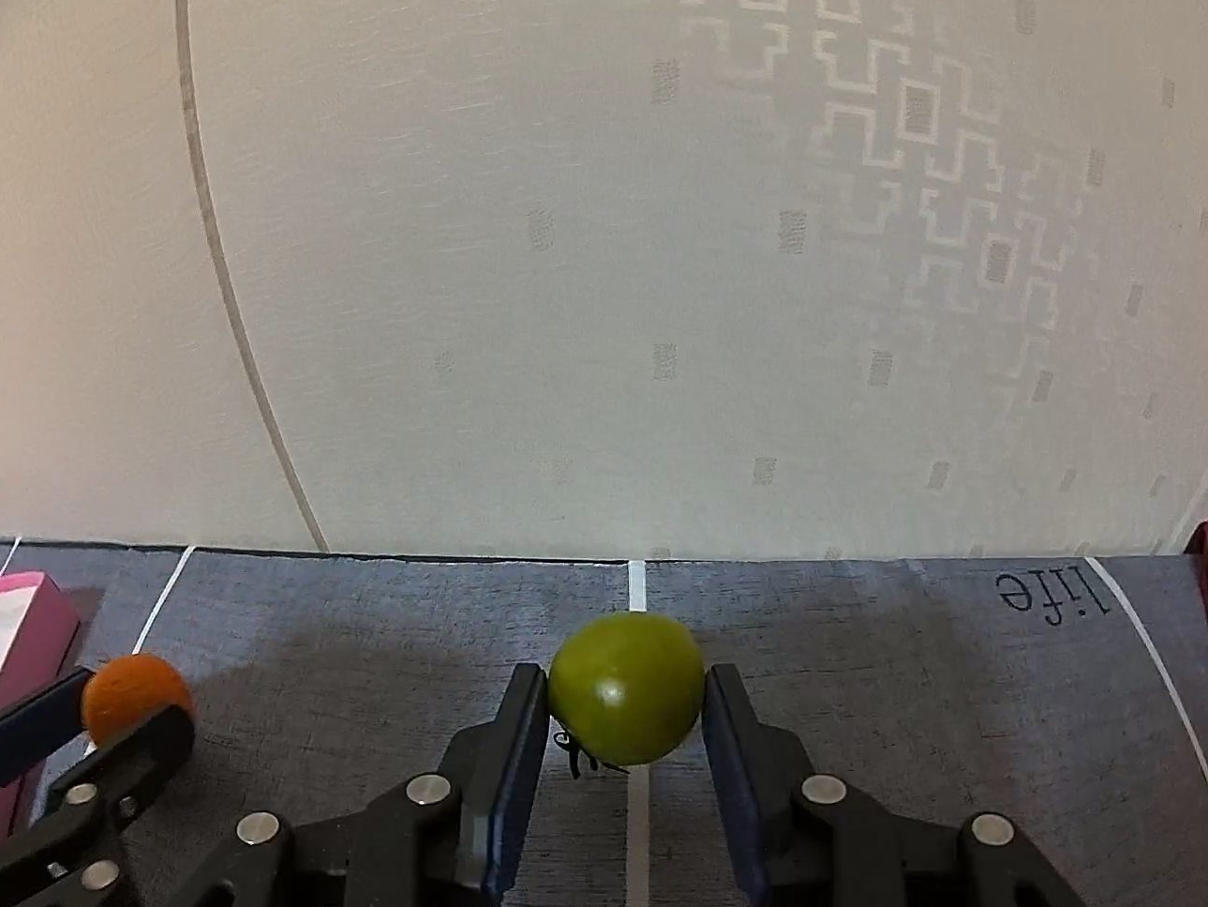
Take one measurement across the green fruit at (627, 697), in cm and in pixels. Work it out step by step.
Real size: about 3.1 cm
Edge pixels: (621, 612), (632, 767)
Apparent size = sqrt((632 - 621)^2 + (767 - 612)^2) = 155 px
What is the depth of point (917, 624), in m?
0.184
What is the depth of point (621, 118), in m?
0.125
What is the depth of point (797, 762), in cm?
8.2
